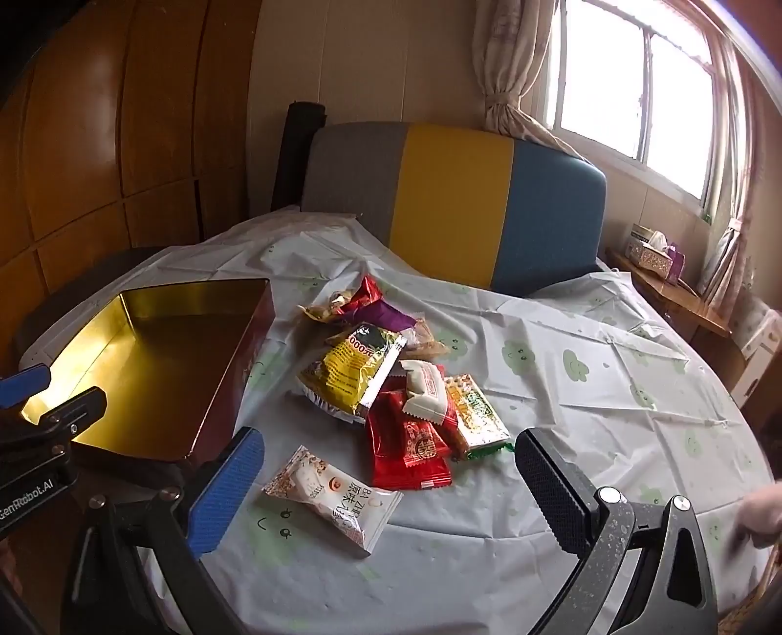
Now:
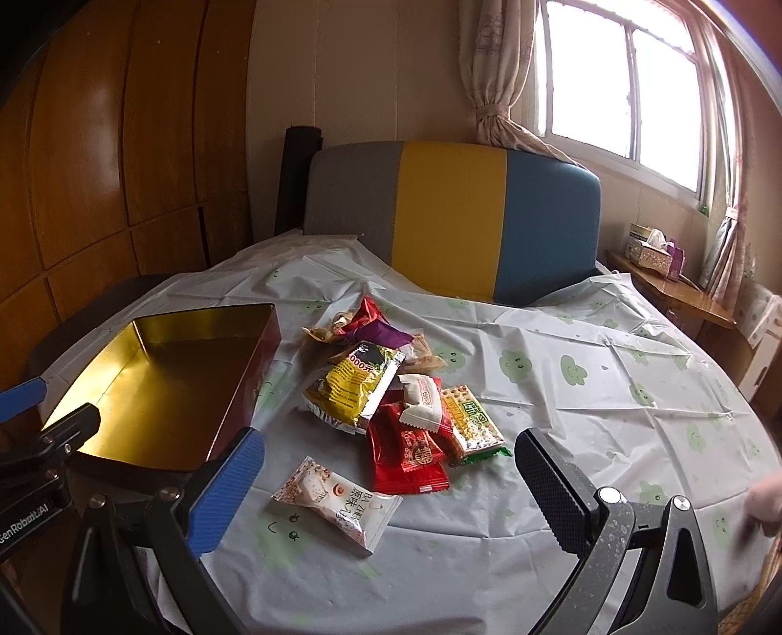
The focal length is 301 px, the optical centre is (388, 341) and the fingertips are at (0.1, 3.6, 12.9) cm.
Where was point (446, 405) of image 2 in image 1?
[450, 395]
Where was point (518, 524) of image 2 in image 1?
[523, 525]
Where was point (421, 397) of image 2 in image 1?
[426, 385]
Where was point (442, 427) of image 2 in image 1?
[447, 419]
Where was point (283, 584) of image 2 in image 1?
[275, 586]
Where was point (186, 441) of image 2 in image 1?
[171, 425]
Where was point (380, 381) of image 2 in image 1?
[380, 366]
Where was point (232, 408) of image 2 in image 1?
[221, 390]
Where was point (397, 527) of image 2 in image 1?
[398, 526]
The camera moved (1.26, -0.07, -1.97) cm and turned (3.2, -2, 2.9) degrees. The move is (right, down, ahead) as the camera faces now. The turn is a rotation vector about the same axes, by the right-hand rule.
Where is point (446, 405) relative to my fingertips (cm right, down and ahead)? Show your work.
In image 1: (450, 395)
Lens distortion: small
With the camera's turn undone = (450, 395) rotated by (-3.2, 2, -2.9) degrees = (465, 409)
Shift in x = 465 − 446 = 19 px
Pixels from centre = 465 − 388 = 77 px
Depth = (focal length × move right − pixels from centre × move ahead) ÷ shift = (301 × 1.26 − 77 × (-1.97)) ÷ 19 = (379.26 − (-151.69)) ÷ 19 = 530.95 ÷ 19 = 27.9 cm
Right of the camera ≈ 5.6 cm
Down from the camera ≈ 6.1 cm
From the fingertips = (right, down, depth) − fingertips = (5.6, 6.1, 27.9) − (0.1, 3.6, 12.9) = (5.5, 2.5, 15.0) cm
If I closed now, would that point be between the fingertips? no
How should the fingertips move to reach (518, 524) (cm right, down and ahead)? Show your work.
In image 1: (523, 525)
Lens distortion: too large to triangulate
Estimated depth ≈ 19.0 cm
Right of the camera ≈ 10.4 cm
Down from the camera ≈ 14.6 cm
From the fingertips = (right, down, depth) − fingertips = (10.4, 14.6, 19.0) − (0.1, 3.6, 12.9) = (10.3, 11.0, 6.1) cm
If I closed now, would that point be between the fingertips? no
